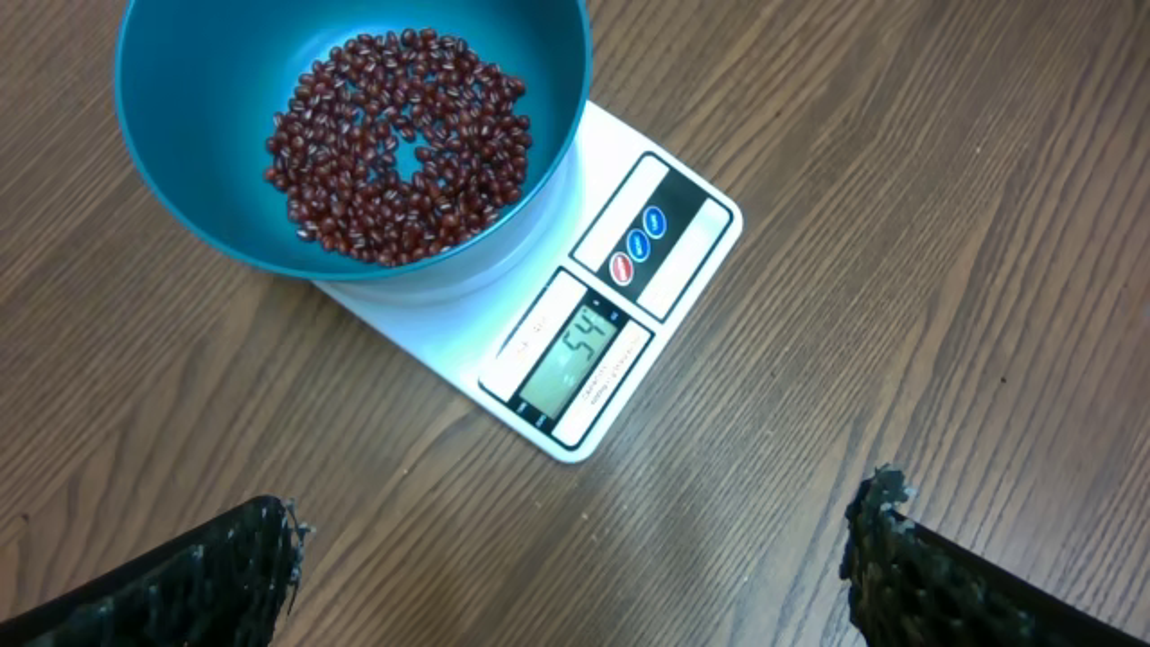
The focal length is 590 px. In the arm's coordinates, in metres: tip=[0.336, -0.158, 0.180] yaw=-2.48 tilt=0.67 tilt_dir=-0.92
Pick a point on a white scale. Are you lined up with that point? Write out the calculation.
White scale: at (541, 317)
Where the gripper would land, going straight down: (571, 478)
Gap right in the picture ≈ -0.014 m
Gap up in the picture ≈ 0.073 m
Picture right, in the arm's axes = (cos(yaw), sin(yaw)) = (cos(-2.48), sin(-2.48)) = (-0.789, -0.614)
Picture up, in the arm's axes = (-sin(yaw), cos(yaw)) = (0.614, -0.789)
Move = gap right × picture right + gap up × picture up = -0.014 × (-0.789, -0.614) + 0.073 × (0.614, -0.789) = (0.056, -0.049) m
Target = tip + move = (0.336, -0.158) + (0.056, -0.049) = (0.392, -0.207) m
Length of the move = √(0.056² + (-0.049)²) = 0.074 m
Lined up (within 0.02 m)? 0.074 ≥ 0.02, so no
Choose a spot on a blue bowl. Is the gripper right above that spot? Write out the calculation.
Blue bowl: at (212, 54)
Where the gripper would land, going straight down: (571, 478)
Gap right in the picture ≈ -0.148 m
Gap up in the picture ≈ 0.170 m
Picture right, in the arm's axes = (cos(yaw), sin(yaw)) = (cos(-2.48), sin(-2.48)) = (-0.789, -0.614)
Picture up, in the arm's axes = (-sin(yaw), cos(yaw)) = (0.614, -0.789)
Move = gap right × picture right + gap up × picture up = -0.148 × (-0.789, -0.614) + 0.170 × (0.614, -0.789) = (0.221, -0.043) m
Target = tip + move = (0.336, -0.158) + (0.221, -0.043) = (0.557, -0.201) m
Length of the move = √(0.221² + (-0.043)²) = 0.225 m
Lined up (within 0.02 m)? 0.225 ≥ 0.02, so no
